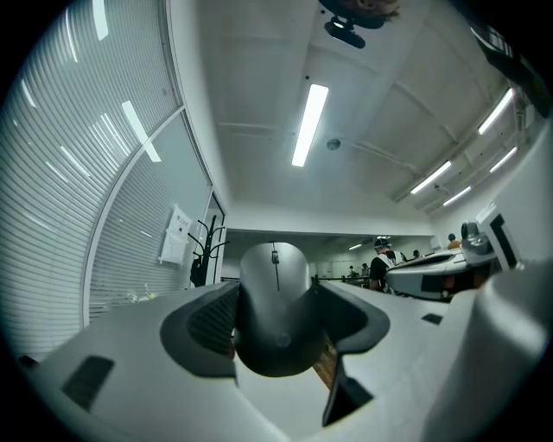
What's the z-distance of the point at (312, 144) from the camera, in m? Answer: It's 2.416 m away.
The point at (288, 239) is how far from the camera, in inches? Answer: About 247.2 in from the camera.
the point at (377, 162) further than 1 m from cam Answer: yes
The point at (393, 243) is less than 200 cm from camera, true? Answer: no
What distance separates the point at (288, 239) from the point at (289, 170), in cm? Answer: My estimate is 388.3 cm.
